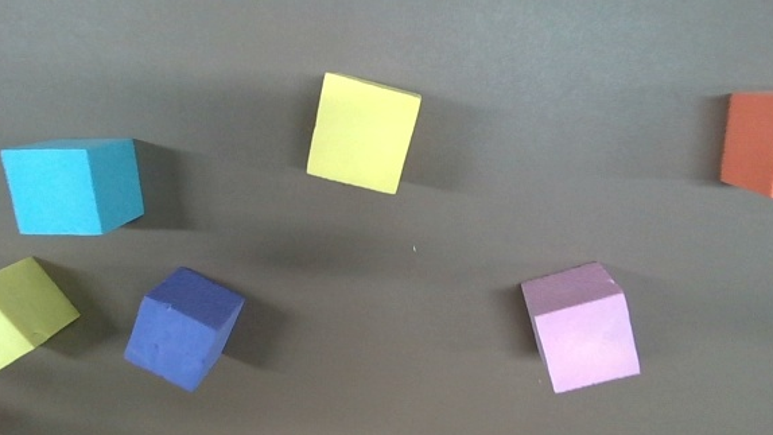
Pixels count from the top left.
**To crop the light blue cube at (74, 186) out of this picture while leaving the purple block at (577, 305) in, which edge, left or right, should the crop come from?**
Left.

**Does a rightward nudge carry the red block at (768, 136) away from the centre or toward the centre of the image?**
Away from the centre.

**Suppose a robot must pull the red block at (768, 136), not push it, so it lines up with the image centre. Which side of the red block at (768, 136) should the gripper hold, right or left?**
Left.

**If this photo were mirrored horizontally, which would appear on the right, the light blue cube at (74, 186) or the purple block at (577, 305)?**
The light blue cube.

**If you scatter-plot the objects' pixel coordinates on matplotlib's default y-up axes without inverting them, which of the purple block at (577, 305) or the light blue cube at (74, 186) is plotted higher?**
The purple block.

